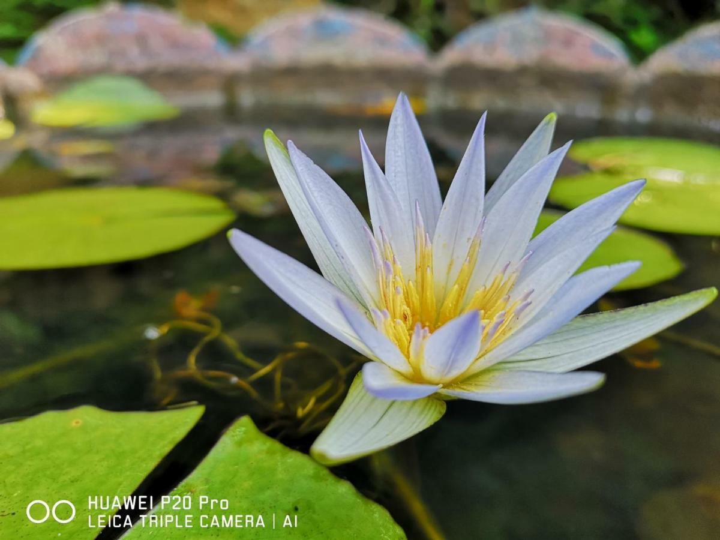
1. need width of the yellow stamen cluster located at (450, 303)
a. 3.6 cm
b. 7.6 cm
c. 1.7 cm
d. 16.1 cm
a.
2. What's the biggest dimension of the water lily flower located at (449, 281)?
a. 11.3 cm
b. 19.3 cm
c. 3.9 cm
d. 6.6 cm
a.
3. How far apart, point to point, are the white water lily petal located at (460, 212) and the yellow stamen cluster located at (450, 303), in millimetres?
24 mm
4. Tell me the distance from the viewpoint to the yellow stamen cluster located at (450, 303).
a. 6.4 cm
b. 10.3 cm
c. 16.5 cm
c.
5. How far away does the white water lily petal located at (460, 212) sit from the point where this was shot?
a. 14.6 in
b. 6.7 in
b.
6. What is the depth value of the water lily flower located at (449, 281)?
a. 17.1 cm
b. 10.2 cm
a.
